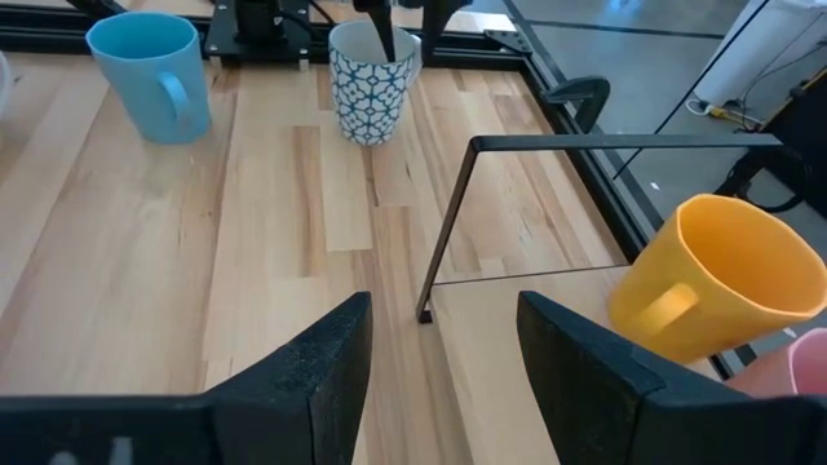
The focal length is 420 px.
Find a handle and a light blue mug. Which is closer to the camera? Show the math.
Handle: at (676, 301), depth ≈ 23.2 cm
Light blue mug: at (145, 45), depth ≈ 40.3 cm
Compare the depths: 23.2 < 40.3
Closer to the camera: handle
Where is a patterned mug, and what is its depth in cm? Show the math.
Pixel: (371, 82)
Endpoints: (331, 83), (411, 83)
Size in the image = 411 - 331 = 80 px
True size ≈ 8.1 cm
Distance = focal length · true size / size in the image = 420 · 8.1 / 80 = 42.5 cm
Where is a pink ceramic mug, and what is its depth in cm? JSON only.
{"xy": [788, 372], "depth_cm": 19.5}
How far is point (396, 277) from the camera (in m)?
0.366
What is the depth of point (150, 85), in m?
0.365
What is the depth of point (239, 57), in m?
0.510
